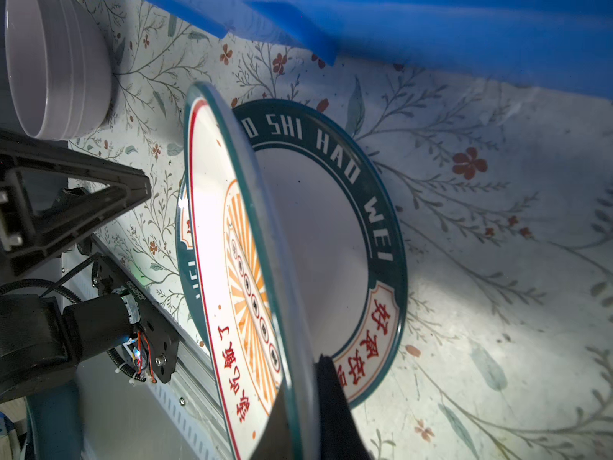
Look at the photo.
Operator: Could you check if the green lettered plate at column 355, row 171 is closer to the camera than 30 centimetres? Answer in JSON.
Robot: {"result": true}
Operator: What's the distance from my viewpoint to the point at column 497, row 365, in cm? Answer in JSON.
Robot: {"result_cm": 12.6}
Operator: Estimate the depth separation of the point at column 168, row 78 relative to the point at column 252, row 418. (Unit: cm) Answer in JSON.
Robot: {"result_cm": 9.6}
Operator: From the camera, how far is the point at column 360, row 168, in cm? Answer in JSON.
Robot: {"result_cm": 13.5}
Operator: Estimate the distance from the camera to the point at column 560, row 339. (Unit: cm) Answer in JSON.
Robot: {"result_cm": 11.1}
Operator: distance from camera to the point at column 220, row 349, in cm? Answer in JSON.
Robot: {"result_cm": 19.3}
Operator: please estimate depth for the point at column 261, row 434
(Unit: cm) Answer in JSON.
Robot: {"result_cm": 6.4}
Operator: How far do you reckon the point at column 220, row 349 is from the green lettered plate at column 355, row 171, in cm? Answer in JSON.
Robot: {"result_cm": 15.4}
